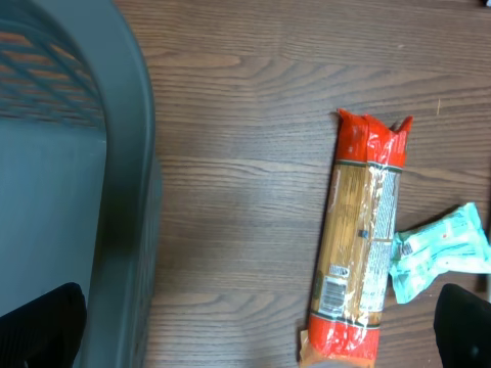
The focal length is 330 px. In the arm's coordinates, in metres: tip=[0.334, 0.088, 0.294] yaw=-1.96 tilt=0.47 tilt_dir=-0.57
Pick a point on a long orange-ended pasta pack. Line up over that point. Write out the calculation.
Long orange-ended pasta pack: at (341, 336)
Going straight down, the gripper lands at: (230, 214)
Error right in the picture: about 0.127 m
Error up in the picture: about -0.137 m
Picture right, in the arm's axes = (cos(yaw), sin(yaw)) = (cos(-1.96), sin(-1.96)) = (-0.379, -0.925)
Picture up, in the arm's axes = (-sin(yaw), cos(yaw)) = (0.925, -0.379)
Move = error right * picture right + error up * picture up = 0.127 * (-0.379, -0.925) + (-0.137) * (0.925, -0.379) = (-0.175, -0.066) m
New position = tip + move = (0.334, 0.088) + (-0.175, -0.066) = (0.159, 0.022) m
Length of the move = sqrt((-0.175)^2 + (-0.066)^2) = 0.187 m
Lined up before the move (within 0.02 m)? 0.187 >= 0.02, so no
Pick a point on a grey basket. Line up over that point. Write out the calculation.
Grey basket: at (41, 128)
Going straight down, the gripper lands at: (230, 214)
Error right in the picture: about -0.207 m
Error up in the picture: about 0.094 m
Picture right, in the arm's axes = (cos(yaw), sin(yaw)) = (cos(-1.96), sin(-1.96)) = (-0.379, -0.925)
Picture up, in the arm's axes = (-sin(yaw), cos(yaw)) = (0.925, -0.379)
Move = error right * picture right + error up * picture up = -0.207 * (-0.379, -0.925) + 0.094 * (0.925, -0.379) = (0.165, 0.156) m
New position = tip + move = (0.334, 0.088) + (0.165, 0.156) = (0.499, 0.244) m
Length of the move = sqrt(0.165^2 + 0.156^2) = 0.227 m
Lined up before the move (within 0.02 m)? 0.227 >= 0.02, so no
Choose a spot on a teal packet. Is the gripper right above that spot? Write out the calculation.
Teal packet: at (439, 248)
Going straight down, the gripper lands at: (230, 214)
Error right in the picture: about 0.246 m
Error up in the picture: about -0.038 m
Picture right, in the arm's axes = (cos(yaw), sin(yaw)) = (cos(-1.96), sin(-1.96)) = (-0.379, -0.925)
Picture up, in the arm's axes = (-sin(yaw), cos(yaw)) = (0.925, -0.379)
Move = error right * picture right + error up * picture up = 0.246 * (-0.379, -0.925) + (-0.038) * (0.925, -0.379) = (-0.128, -0.213) m
New position = tip + move = (0.334, 0.088) + (-0.128, -0.213) = (0.206, -0.125) m
Length of the move = sqrt((-0.128)^2 + (-0.213)^2) = 0.249 m
Lined up (within 0.02 m)? 0.249 >= 0.02, so no
